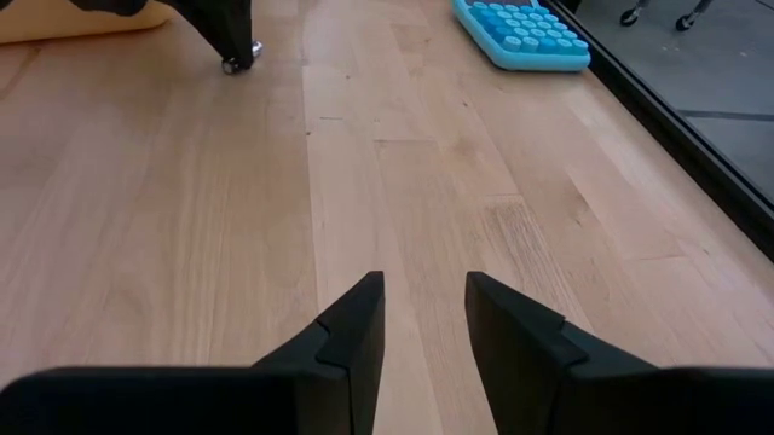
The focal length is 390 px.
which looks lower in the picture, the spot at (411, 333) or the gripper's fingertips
The spot at (411, 333)
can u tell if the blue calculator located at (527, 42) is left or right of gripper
Right
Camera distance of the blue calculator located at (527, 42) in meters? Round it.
0.36 m
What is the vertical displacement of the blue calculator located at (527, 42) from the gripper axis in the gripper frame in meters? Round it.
0.08 m up
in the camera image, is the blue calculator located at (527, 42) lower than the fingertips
No
